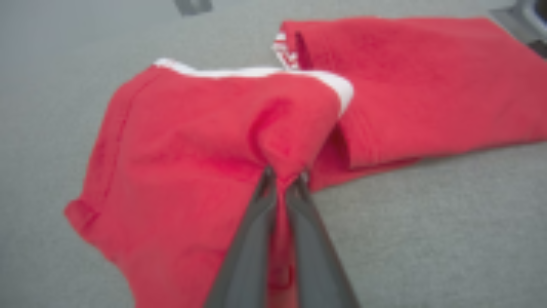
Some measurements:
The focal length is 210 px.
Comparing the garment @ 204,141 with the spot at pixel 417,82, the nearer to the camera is the garment @ 204,141.
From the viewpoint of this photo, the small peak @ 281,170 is 9.7 cm away.
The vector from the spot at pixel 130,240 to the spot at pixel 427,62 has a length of 22.7 cm.
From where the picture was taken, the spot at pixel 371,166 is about 14.5 cm away.
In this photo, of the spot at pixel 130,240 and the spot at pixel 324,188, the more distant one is the spot at pixel 324,188.
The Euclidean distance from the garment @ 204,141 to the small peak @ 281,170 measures 4.8 cm.
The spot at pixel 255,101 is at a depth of 11.3 cm.
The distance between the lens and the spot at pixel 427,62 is 14.7 cm.
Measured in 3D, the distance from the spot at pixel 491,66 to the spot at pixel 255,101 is 17.5 cm.
